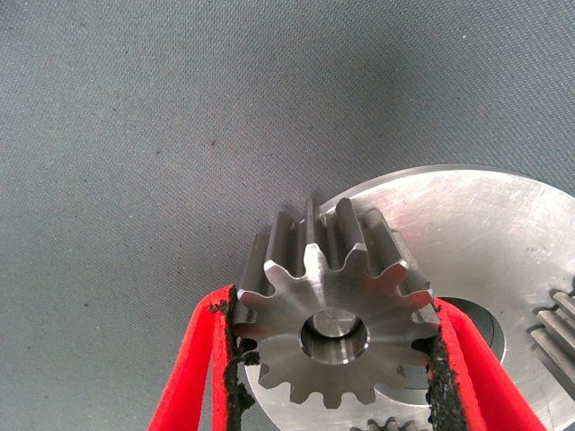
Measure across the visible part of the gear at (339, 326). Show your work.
Real size ≈ 5.3 cm
Edge pixels: (288, 217), (374, 398)
Apparent size = √((374 − 288)² + (398 − 217)²) = 200 px
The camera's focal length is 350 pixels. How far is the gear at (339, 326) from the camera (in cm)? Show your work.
Depth = focal length × real size ÷ apparent size = 350 × 5.3 ÷ 200 = 9.3 cm
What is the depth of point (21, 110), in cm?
10.5
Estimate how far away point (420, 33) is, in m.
0.095
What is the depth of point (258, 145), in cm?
10.8
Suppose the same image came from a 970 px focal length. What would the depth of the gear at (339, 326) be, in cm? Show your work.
Depth = focal length × real size ÷ apparent size = 970 × 5.3 ÷ 200 = 25.7 cm
